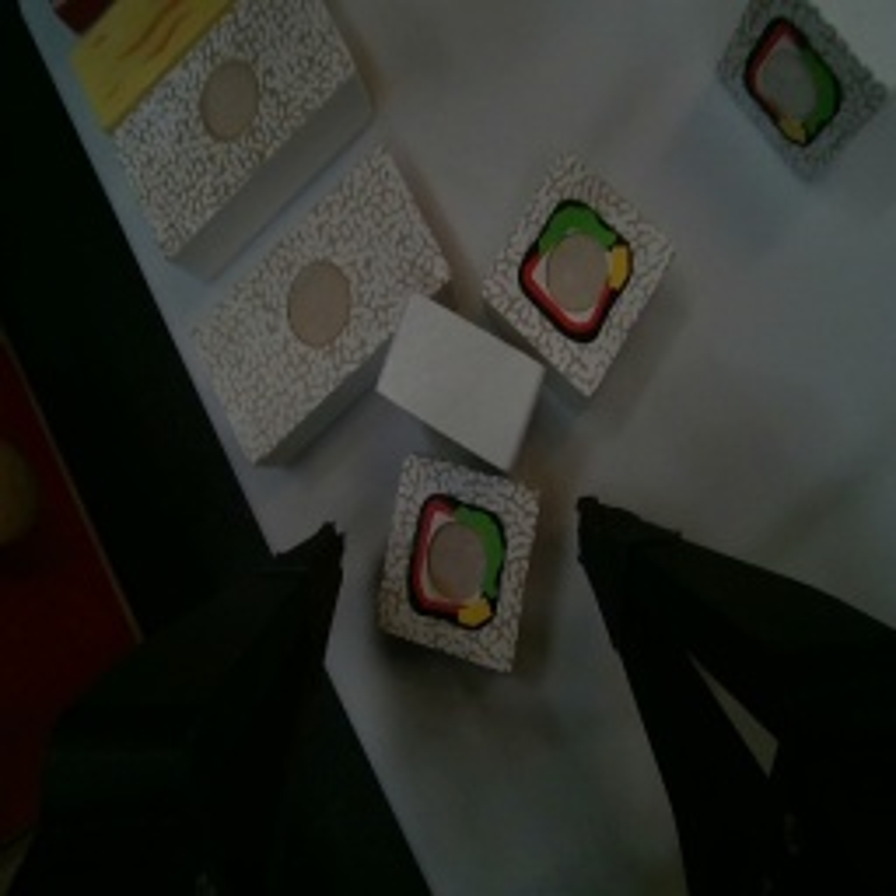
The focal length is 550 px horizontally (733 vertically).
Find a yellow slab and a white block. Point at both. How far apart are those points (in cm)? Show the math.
Yellow slab: at (131, 43), depth ~ 16.9 cm
White block: at (453, 376), depth ~ 13.8 cm
Gap in the image plane ~ 12.9 cm
Depth gap = 16.9 - 13.8 = 3.1 cm
Total distance = sqrt(gap in the image plane**2 + depth gap**2) = sqrt(12.9**2 + 3.1**2) = 13.3 cm
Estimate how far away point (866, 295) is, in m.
0.160
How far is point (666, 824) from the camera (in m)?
0.160
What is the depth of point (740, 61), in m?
0.154
